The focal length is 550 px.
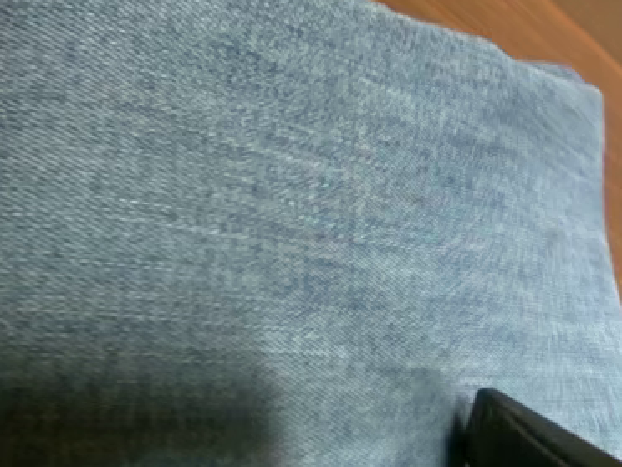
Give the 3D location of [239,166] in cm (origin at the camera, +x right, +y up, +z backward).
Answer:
(-1.2, 1.1, -8.9)

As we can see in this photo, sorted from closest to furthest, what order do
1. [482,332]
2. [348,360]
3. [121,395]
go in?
1. [121,395]
2. [348,360]
3. [482,332]

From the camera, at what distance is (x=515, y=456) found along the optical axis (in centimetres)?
8.7

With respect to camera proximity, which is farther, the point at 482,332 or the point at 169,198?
the point at 482,332

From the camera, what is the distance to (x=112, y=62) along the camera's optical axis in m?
0.078

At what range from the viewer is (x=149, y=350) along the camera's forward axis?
0.073m

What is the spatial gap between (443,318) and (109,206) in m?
0.066

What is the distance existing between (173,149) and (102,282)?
23 mm

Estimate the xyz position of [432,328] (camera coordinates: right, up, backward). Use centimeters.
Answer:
(2.2, -1.8, -10.6)

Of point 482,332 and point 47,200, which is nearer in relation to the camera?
point 47,200

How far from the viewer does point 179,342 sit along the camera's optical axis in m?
0.076

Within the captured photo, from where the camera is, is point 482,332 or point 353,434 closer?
point 353,434

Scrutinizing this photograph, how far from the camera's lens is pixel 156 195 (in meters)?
0.079

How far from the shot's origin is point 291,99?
0.314 ft

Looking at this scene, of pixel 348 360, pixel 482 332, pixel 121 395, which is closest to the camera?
pixel 121 395

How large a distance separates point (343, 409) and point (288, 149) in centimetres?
4.4

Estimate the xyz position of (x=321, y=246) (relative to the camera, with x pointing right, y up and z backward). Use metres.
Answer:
(0.001, -0.002, -0.095)

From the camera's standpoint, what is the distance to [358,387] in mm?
92

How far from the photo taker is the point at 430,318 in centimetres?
10.6

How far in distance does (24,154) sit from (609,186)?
0.298 meters

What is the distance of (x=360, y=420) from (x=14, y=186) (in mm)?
64

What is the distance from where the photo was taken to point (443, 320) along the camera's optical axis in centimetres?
10.8
